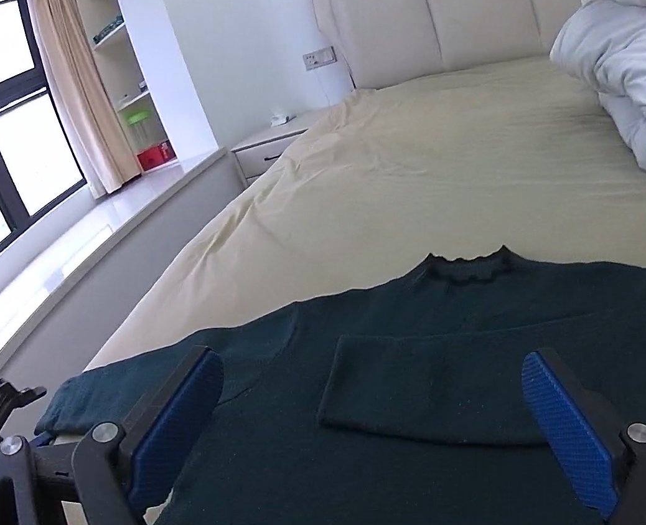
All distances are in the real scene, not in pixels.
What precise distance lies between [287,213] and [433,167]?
0.270 m

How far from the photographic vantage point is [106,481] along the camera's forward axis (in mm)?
55

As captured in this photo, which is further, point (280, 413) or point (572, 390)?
point (280, 413)

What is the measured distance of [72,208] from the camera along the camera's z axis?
194.0cm

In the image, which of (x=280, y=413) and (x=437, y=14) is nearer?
(x=280, y=413)

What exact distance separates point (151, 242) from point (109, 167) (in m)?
0.896

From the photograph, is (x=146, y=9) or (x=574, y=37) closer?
(x=574, y=37)

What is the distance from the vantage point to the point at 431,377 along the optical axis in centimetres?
29.4

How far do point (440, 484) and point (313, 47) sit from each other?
2009 mm

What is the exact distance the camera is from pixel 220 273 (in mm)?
578

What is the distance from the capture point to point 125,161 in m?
2.054

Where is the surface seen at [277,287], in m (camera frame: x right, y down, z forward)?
(-0.058, 0.032, 0.488)

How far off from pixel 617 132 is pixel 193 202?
1.614m

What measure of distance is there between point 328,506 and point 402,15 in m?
1.725

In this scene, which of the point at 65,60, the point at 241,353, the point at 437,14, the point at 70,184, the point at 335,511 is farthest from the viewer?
the point at 70,184

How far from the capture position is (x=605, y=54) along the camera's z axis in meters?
0.388

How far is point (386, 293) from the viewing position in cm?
40.3

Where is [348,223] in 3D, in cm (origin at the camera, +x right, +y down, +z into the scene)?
(3.7, -5.8, 57.1)

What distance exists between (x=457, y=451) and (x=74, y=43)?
100.33 inches

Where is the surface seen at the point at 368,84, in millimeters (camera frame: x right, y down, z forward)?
(193, -824, 1648)

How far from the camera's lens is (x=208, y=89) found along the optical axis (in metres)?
1.771

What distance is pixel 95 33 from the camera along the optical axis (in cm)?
175.1

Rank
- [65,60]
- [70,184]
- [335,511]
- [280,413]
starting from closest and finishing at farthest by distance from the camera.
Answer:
[335,511] < [280,413] < [65,60] < [70,184]
